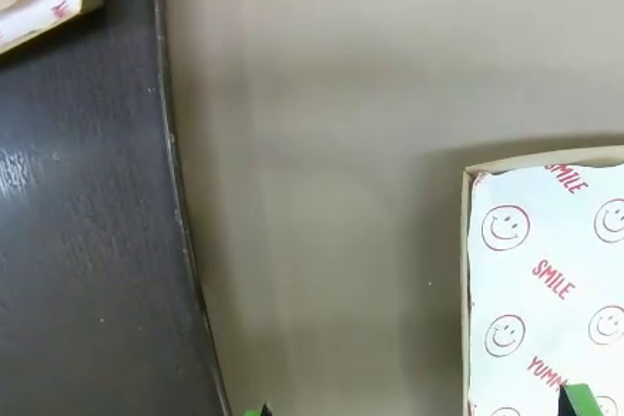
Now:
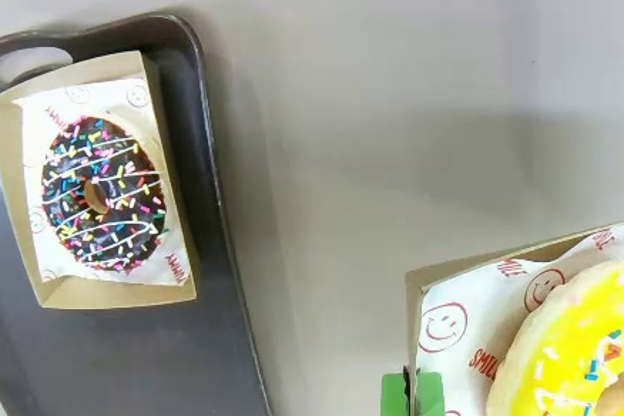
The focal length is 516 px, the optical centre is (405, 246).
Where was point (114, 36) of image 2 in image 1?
out of view
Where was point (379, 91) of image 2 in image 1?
out of view
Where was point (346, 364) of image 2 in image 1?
[347, 188]
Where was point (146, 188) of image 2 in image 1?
out of view
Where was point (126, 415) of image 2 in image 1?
out of view
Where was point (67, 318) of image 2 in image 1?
out of view
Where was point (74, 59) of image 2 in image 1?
out of view
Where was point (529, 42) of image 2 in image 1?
out of view
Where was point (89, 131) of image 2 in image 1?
out of view
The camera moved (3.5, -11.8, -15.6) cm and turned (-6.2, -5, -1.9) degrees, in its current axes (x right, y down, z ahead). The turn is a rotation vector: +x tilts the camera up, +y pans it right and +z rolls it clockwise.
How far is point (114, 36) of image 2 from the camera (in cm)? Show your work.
Same point in image 1: out of view, so can't triangulate
Depth: about 24.4 cm
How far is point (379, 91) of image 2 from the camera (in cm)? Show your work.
Same point in image 1: out of view, so can't triangulate
Depth: about 26.9 cm
